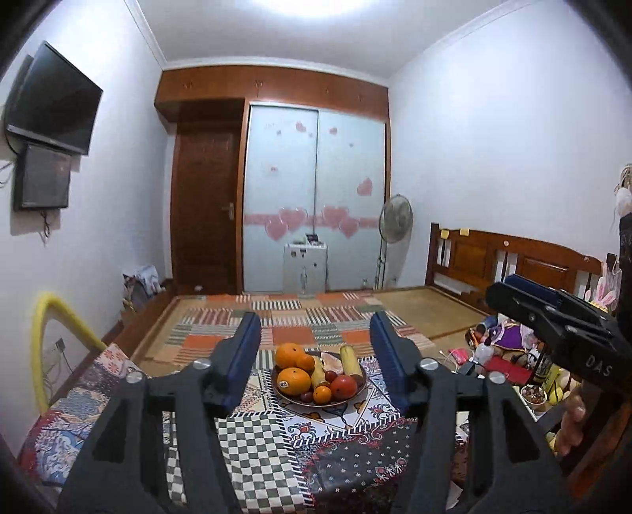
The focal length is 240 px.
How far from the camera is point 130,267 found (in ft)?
5.53

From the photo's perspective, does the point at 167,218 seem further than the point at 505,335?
Yes

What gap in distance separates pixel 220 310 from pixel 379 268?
63.54 inches

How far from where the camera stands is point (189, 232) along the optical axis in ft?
8.62

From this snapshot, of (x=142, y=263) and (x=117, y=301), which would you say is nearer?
(x=117, y=301)

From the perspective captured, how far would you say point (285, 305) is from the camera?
139.0 centimetres

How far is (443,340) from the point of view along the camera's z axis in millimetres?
968

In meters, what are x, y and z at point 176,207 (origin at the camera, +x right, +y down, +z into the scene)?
(-1.688, -0.572, 2.543)

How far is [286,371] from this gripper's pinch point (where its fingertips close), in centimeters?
34.3

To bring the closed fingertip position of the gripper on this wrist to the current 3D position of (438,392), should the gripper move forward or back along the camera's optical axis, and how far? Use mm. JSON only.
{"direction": "back", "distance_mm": 65}

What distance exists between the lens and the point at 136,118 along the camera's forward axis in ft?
4.75

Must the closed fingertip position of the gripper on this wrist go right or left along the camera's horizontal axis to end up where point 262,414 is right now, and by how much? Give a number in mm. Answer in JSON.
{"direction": "left", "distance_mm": 96}

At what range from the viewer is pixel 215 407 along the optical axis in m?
0.07

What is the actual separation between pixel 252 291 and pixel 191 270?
38.92 inches

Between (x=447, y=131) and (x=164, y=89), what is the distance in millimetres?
2723

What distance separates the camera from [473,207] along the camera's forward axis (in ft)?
4.59

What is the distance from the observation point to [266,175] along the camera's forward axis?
220.5cm

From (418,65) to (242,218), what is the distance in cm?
233.4

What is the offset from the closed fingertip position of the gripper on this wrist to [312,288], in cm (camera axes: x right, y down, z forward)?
(-3.5, 25.1, 193.0)

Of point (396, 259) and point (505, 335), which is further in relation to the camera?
point (396, 259)

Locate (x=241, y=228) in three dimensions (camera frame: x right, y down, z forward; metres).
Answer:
(-0.706, -0.248, 2.186)

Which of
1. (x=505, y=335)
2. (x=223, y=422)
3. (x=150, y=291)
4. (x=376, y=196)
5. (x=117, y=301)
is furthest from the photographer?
(x=376, y=196)

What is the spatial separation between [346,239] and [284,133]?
48.86 inches

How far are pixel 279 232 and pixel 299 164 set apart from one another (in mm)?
689

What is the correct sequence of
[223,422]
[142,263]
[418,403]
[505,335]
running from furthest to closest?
[142,263] → [505,335] → [223,422] → [418,403]

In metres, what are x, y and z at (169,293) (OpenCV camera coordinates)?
(-0.871, 0.229, 1.236)

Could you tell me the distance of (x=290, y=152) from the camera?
7.258ft
